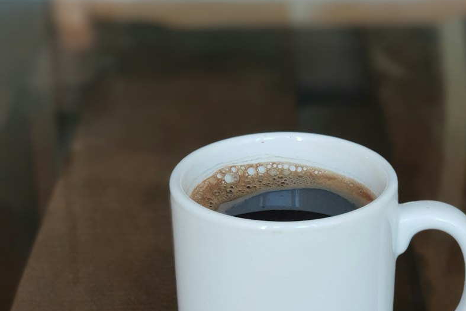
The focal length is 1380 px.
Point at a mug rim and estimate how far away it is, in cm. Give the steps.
Pixel: (283, 225)
Endpoints: (169, 186), (397, 183)
Size in the image = sqrt((397 - 169)**2 + (186 - 183)**2) = 228 px
Physical size ~ 8.1 cm
Distance = focal length * physical size / size in the image = 1380 * 8.1 / 228 = 49.0 cm
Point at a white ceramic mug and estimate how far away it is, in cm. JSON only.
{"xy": [303, 298], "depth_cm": 48.8}
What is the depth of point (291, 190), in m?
0.540
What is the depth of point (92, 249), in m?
0.649
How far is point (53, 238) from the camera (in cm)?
65.7
